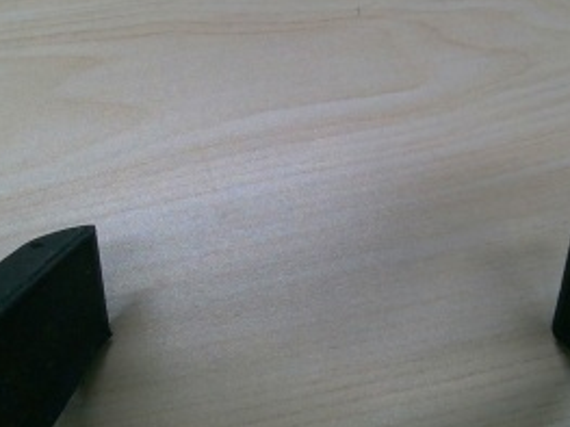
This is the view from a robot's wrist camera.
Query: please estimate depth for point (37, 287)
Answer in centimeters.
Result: Roughly 6.9 centimeters.
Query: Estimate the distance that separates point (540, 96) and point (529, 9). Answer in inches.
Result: Roughly 1.3 inches.
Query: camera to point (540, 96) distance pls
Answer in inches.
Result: Roughly 5.0 inches.
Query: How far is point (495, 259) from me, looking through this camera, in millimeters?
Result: Roughly 109 millimeters.
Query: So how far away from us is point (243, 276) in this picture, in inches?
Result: Roughly 4.2 inches.
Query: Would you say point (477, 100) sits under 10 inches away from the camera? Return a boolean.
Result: True
